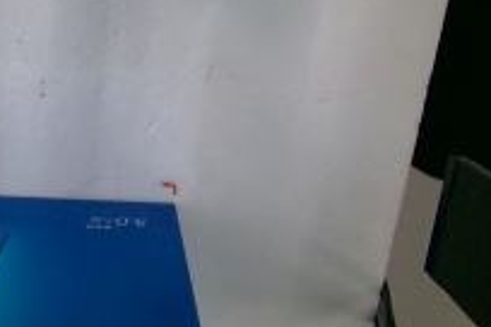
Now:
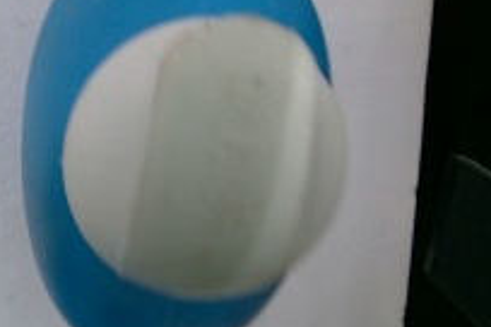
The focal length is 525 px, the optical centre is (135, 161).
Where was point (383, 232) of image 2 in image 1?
out of view
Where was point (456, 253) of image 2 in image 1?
on the gripper
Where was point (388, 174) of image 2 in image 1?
out of view
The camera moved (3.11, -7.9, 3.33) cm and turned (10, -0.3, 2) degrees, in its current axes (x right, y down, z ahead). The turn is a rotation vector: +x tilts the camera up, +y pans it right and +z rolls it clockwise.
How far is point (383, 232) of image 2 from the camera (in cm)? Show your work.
In image 1: out of view, so can't triangulate
Depth by eye ≈ 26.0 cm
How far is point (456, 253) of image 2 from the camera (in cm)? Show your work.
In image 1: it moves with the camera, so can't triangulate
Depth by eye ≈ 9.1 cm
